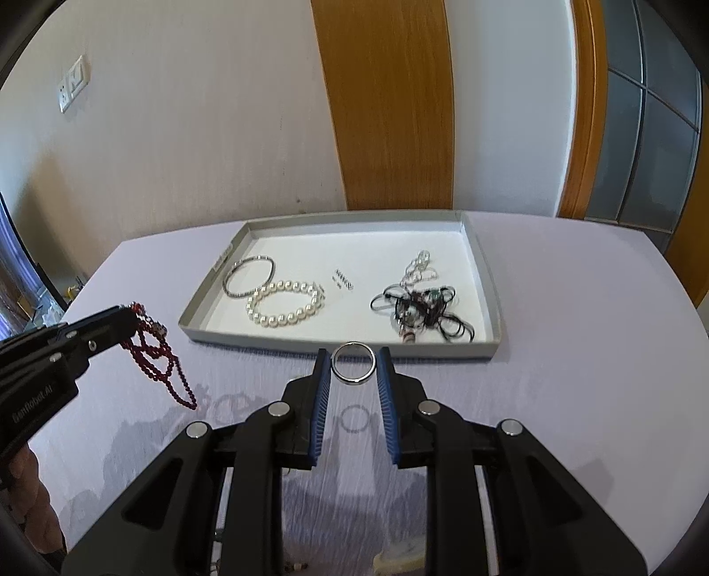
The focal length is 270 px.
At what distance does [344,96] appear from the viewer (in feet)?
0.961

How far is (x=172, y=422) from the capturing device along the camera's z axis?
0.189m

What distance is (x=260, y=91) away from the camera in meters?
0.304

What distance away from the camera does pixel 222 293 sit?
304 millimetres

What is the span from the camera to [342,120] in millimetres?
318

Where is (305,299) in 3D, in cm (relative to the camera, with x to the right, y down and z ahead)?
(-5.1, 1.2, 28.0)

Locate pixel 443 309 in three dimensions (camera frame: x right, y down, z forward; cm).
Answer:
(7.9, 1.9, 23.5)

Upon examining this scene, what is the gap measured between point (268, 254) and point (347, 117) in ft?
0.705

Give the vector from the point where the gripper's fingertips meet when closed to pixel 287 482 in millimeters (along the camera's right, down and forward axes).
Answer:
(-48, 101, 23)

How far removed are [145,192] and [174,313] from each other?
0.364 m

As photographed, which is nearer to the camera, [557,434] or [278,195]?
[557,434]

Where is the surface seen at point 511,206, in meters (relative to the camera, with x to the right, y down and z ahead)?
(0.256, -0.133, 0.377)

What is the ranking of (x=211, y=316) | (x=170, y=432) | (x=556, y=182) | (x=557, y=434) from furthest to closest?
(x=556, y=182) → (x=211, y=316) → (x=170, y=432) → (x=557, y=434)

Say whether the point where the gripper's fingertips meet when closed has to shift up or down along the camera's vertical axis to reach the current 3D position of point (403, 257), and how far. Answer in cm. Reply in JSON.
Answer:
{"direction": "up", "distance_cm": 7.1}

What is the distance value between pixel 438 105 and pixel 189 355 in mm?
419

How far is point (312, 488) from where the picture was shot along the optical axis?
5.87 inches

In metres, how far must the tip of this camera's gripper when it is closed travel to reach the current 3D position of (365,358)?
0.095

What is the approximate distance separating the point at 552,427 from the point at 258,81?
51.9 centimetres

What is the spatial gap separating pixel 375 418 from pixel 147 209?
631mm

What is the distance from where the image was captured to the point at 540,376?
0.180m

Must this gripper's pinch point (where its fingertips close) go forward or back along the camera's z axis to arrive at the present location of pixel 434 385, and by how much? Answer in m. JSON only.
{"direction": "forward", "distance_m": 0.066}

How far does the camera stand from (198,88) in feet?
0.966

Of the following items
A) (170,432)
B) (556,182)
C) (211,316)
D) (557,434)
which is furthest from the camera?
(556,182)

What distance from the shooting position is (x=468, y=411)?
174mm

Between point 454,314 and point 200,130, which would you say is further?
point 200,130

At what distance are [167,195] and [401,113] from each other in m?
0.474

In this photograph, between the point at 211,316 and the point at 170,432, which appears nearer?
the point at 170,432
